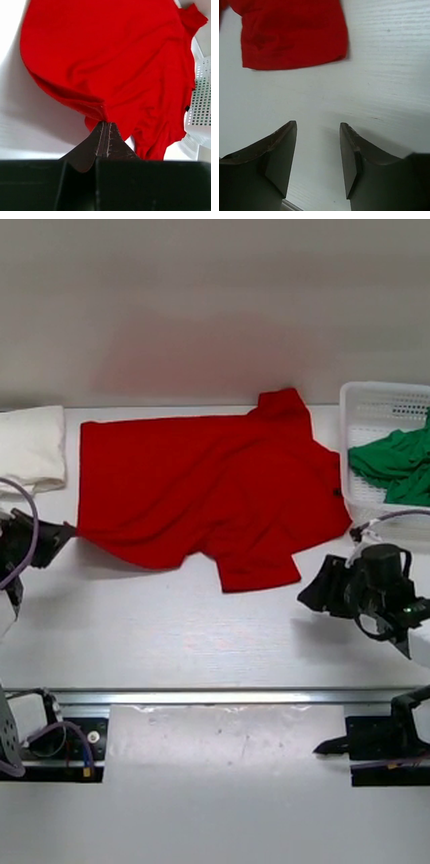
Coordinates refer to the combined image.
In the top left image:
Along the approach axis only, how far from the fingertips to the red t-shirt at (108, 46)? No need to be exact. Tell me briefly.
Answer:
182 millimetres forward.
